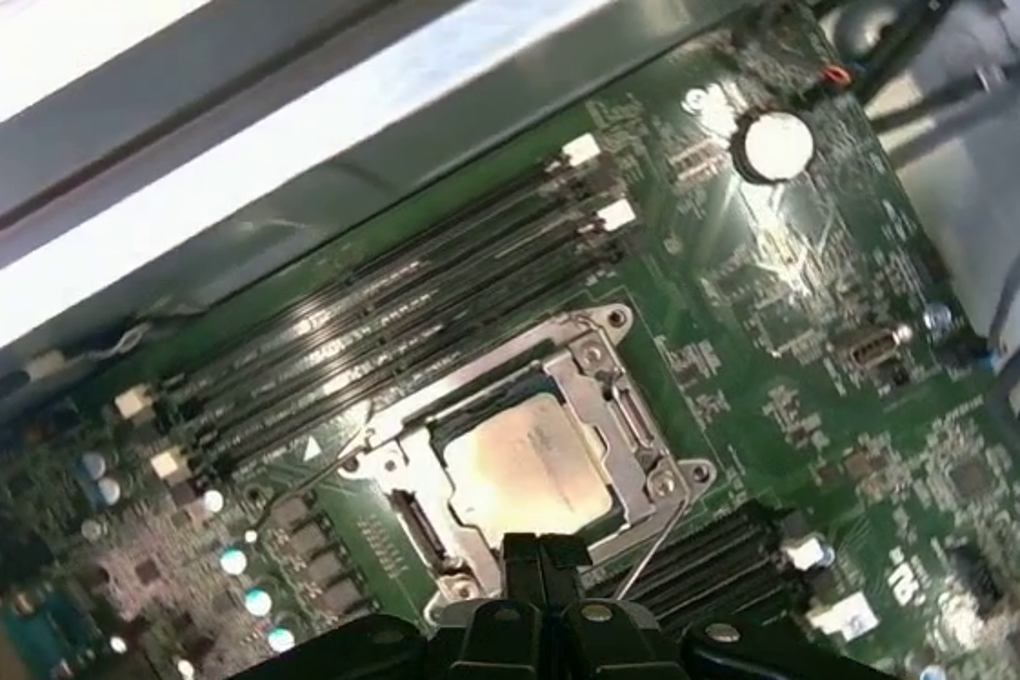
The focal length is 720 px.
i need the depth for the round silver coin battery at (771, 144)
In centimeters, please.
About 21.5 centimeters
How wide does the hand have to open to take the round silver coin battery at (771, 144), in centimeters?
About 2.5 centimeters
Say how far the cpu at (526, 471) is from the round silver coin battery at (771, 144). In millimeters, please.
About 123 millimeters
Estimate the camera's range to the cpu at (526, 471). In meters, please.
About 0.220 meters
